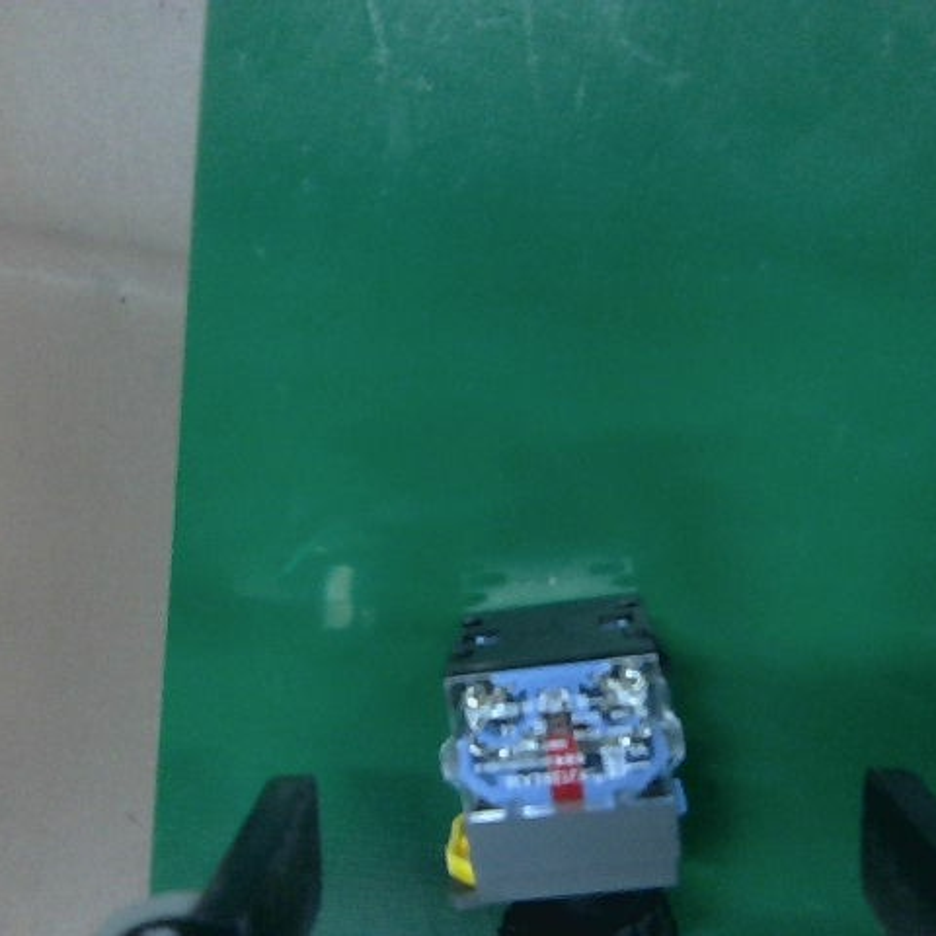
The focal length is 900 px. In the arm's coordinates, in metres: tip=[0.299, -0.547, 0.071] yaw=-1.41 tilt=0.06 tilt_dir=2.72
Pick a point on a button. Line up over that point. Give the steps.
Button: at (558, 741)
Spot straight below the gripper: (587, 800)
Offset right in the picture ~ -0.005 m
Offset up in the picture ~ 0.018 m
Picture right, in the arm's axes = (cos(yaw), sin(yaw)) = (cos(-1.41), sin(-1.41)) = (0.160, -0.987)
Picture up, in the arm's axes = (-sin(yaw), cos(yaw)) = (0.987, 0.160)
Move = offset right * picture right + offset up * picture up = -0.005 * (0.160, -0.987) + 0.018 * (0.987, 0.160) = (0.017, 0.008) m
New position = tip + move = (0.299, -0.547) + (0.017, 0.008) = (0.316, -0.539) m
Length of the move = sqrt(0.017**2 + 0.008**2) = 0.019 m
Lined up to begin with (within 0.02 m)? 0.019 < 0.02, so yes
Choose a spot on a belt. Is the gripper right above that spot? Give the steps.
Belt: at (671, 293)
Spot straight below the gripper: (587, 800)
Offset right in the picture ~ 0.014 m
Offset up in the picture ~ 0.088 m
Picture right, in the arm's axes = (cos(yaw), sin(yaw)) = (cos(-1.41), sin(-1.41)) = (0.160, -0.987)
Picture up, in the arm's axes = (-sin(yaw), cos(yaw)) = (0.987, 0.160)
Move = offset right * picture right + offset up * picture up = 0.014 * (0.160, -0.987) + 0.088 * (0.987, 0.160) = (0.089, 0.000) m
New position = tip + move = (0.299, -0.547) + (0.089, 0.000) = (0.388, -0.547) m
Length of the move = sqrt(0.089**2 + 0.000**2) = 0.089 m
Lined up (within 0.02 m)? 0.089 >= 0.02, so no
